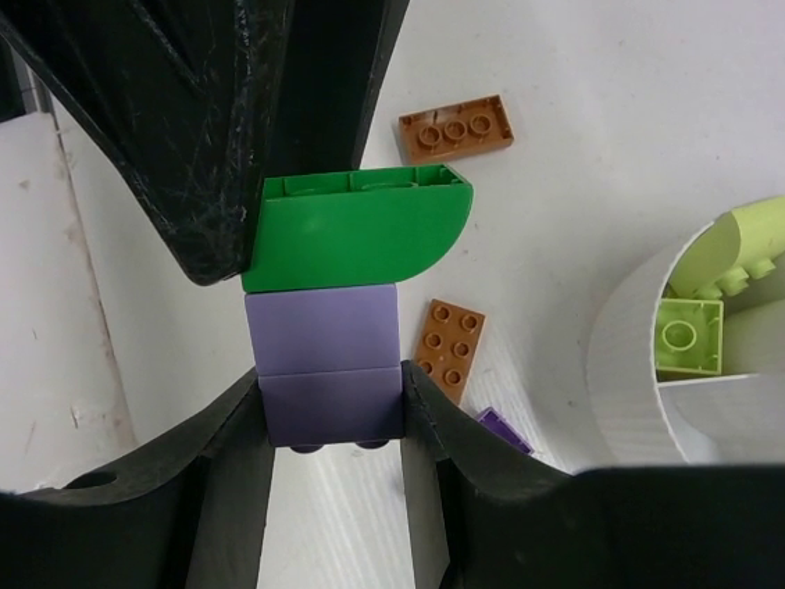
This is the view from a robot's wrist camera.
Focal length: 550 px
Longest visible extent of the purple brick near [325, 328], in m?
0.031
